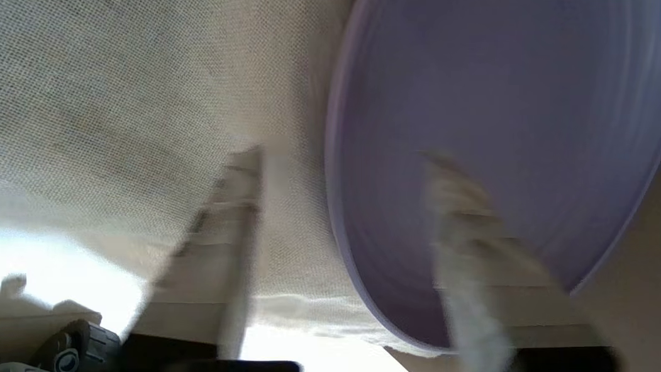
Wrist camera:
Tell me the distance from the camera to pixel (508,198). In mm, please. A rough figure will do.
199 mm
What is the depth value of the plate at pixel (509,79), in mm? A rough figure will do.
171 mm
Is it the case that pixel (109,163) is closer to the camera than pixel (546,79)? (Y/N)
Y
Could you estimate how far pixel (618,124) is from the camera, in mm? A rough figure will do.
208 mm
Relative to the camera, is pixel (175,150) nearer than pixel (500,184)? (Y/N)
Y
What distance separates pixel (409,33) from the camera, in mm? A rough figure will do.
137 mm
